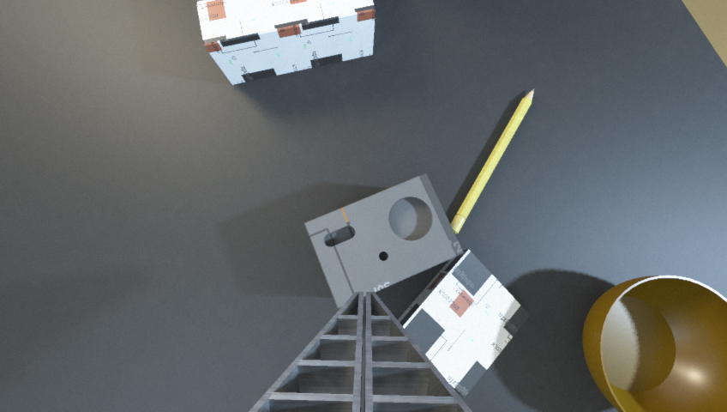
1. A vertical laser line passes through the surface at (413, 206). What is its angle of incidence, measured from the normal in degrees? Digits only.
0
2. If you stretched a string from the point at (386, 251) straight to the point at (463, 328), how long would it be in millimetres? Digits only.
76
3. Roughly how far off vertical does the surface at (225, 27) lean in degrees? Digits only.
90
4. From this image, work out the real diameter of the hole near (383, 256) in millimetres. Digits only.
5
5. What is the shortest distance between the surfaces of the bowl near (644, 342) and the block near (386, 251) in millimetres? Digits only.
87
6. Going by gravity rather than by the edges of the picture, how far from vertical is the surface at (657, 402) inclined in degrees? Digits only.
39
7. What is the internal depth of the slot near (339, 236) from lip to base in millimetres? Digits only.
7
